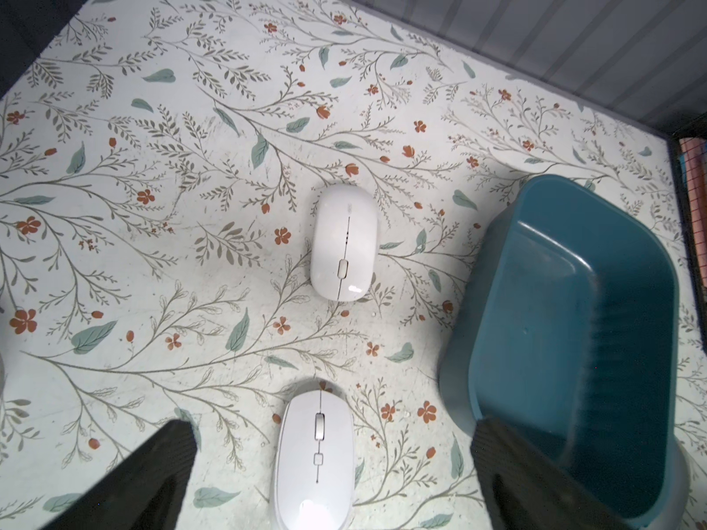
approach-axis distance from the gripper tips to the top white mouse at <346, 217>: 19.3 centimeters.
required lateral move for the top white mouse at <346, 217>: Right.
